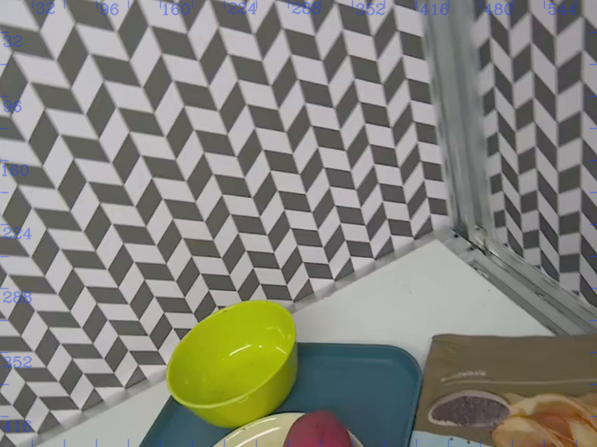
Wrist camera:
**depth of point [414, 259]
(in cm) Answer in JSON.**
{"result_cm": 52.8}

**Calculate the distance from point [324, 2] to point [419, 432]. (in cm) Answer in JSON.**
{"result_cm": 31.8}

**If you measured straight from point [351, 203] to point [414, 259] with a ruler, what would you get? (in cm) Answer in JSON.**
{"result_cm": 8.6}

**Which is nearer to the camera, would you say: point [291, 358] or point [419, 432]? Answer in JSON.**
{"result": "point [419, 432]"}

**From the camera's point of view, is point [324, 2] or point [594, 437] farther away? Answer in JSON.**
{"result": "point [324, 2]"}

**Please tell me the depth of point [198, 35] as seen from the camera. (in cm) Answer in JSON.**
{"result_cm": 40.3}

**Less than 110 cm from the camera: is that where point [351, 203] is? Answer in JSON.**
{"result": true}

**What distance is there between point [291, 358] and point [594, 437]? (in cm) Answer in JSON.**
{"result_cm": 20.3}

